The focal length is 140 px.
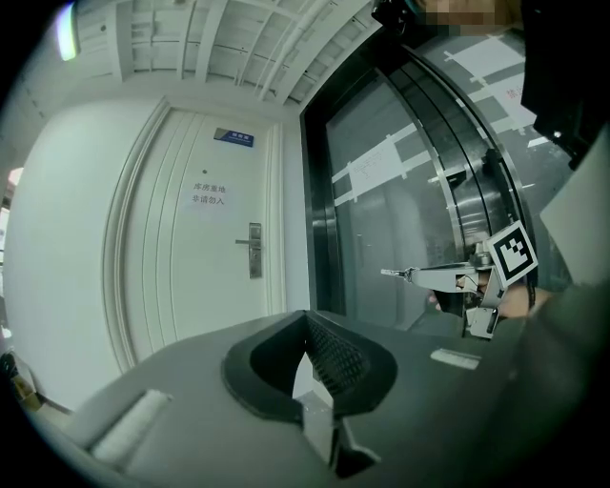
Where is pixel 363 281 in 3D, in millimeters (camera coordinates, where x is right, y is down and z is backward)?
(323, 225, -765)

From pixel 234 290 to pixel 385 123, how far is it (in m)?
1.297

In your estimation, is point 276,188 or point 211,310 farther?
point 276,188

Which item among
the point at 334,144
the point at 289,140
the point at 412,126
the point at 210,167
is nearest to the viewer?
the point at 412,126

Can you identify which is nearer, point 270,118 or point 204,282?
point 204,282

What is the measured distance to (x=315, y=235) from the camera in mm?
974

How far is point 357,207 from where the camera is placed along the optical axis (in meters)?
0.820

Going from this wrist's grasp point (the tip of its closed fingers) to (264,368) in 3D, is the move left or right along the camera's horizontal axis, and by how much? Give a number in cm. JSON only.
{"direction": "left", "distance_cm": 3.1}

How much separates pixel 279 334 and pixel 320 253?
90.2 centimetres

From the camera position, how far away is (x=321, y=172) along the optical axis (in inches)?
42.34

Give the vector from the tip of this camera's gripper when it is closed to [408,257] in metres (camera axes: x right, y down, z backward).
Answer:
(0.453, 0.019, -0.458)

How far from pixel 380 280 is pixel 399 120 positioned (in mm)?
876

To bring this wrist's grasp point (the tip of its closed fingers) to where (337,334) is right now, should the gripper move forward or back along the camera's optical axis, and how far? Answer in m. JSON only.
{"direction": "back", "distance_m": 0.038}

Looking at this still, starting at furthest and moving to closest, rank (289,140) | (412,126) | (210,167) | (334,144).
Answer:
(289,140), (334,144), (210,167), (412,126)

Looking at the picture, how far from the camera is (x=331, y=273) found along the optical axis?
966 mm

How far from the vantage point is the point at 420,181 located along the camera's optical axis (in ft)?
1.688

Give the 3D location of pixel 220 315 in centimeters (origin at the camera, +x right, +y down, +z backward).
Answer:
(-47.4, 41.1, -67.6)

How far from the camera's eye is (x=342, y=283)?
89.4 centimetres

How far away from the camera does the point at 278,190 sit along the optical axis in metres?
0.932

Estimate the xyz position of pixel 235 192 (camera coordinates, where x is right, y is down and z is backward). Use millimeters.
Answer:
(-442, -314, -824)

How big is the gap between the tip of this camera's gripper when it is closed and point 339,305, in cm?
88.5

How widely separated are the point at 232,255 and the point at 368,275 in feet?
2.535

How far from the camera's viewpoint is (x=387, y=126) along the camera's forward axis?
2.040ft

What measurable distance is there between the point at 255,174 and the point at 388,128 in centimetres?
87.9

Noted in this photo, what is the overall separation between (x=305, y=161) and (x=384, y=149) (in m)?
0.627

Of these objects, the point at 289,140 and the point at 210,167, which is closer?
the point at 210,167

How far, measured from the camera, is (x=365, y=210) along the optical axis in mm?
774
